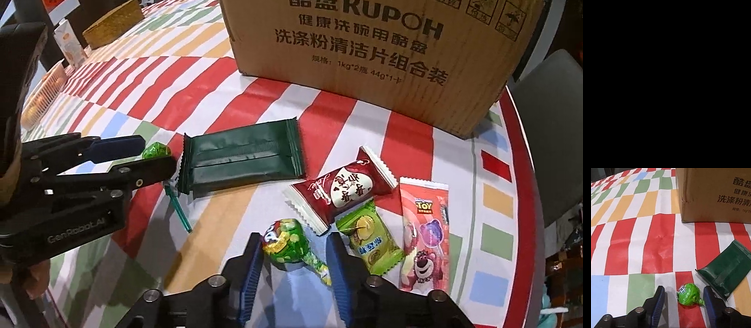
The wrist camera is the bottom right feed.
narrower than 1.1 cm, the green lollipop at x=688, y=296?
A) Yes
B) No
B
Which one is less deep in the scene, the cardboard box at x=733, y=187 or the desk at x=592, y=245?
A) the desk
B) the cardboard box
B
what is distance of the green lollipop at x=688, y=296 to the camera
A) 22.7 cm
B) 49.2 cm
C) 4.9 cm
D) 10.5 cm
D
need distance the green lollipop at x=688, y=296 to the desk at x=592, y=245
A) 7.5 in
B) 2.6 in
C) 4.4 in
A
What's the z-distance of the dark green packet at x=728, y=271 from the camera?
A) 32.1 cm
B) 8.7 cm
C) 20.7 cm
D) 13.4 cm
D
